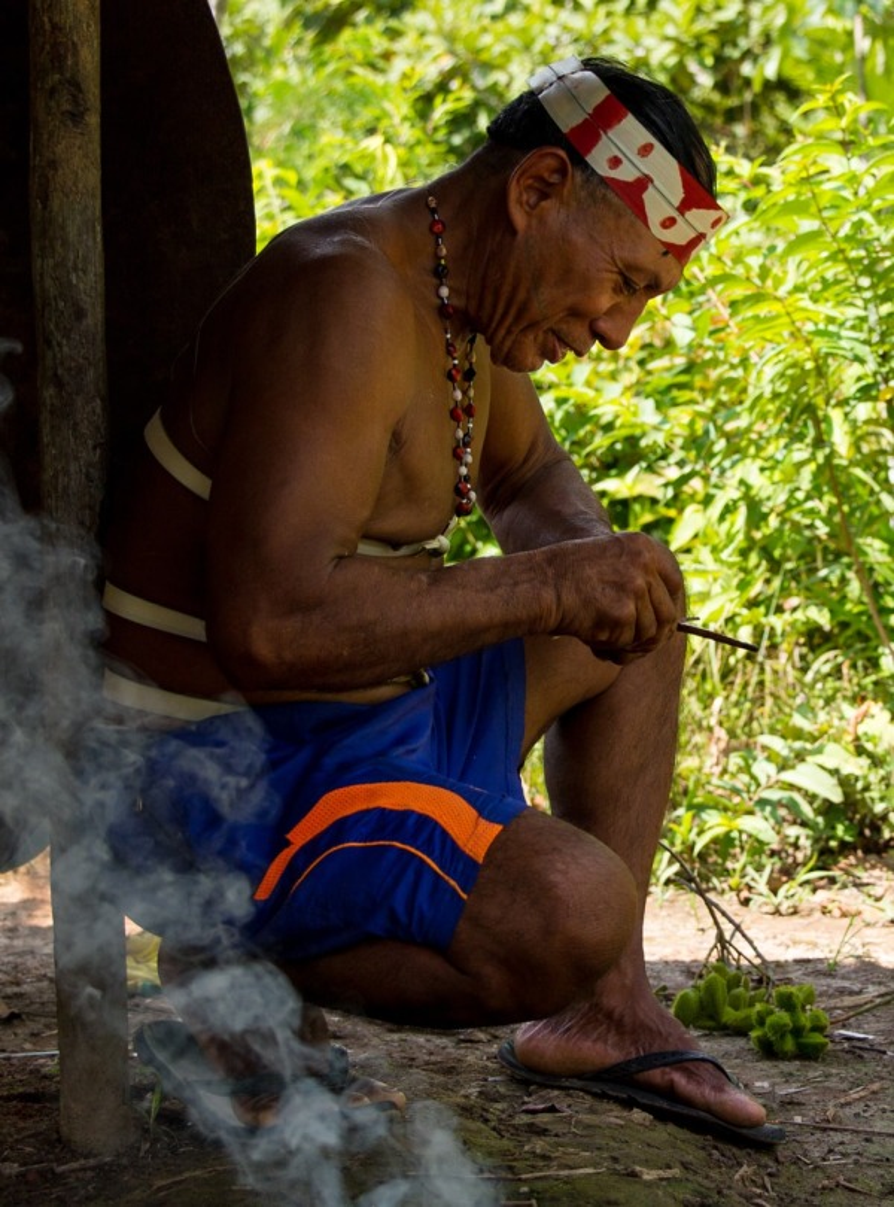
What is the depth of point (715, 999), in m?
2.859
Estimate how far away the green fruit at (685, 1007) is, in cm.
287.1
